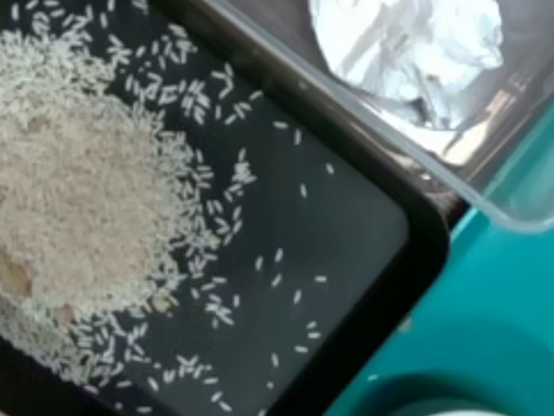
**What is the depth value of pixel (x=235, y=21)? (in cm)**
32 cm

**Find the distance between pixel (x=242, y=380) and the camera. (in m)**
0.37 m

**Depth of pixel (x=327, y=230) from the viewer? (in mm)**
363 mm

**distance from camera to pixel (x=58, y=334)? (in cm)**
37 cm

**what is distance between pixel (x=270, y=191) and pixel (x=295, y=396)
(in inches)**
4 in

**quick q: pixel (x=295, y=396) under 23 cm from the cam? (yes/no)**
No

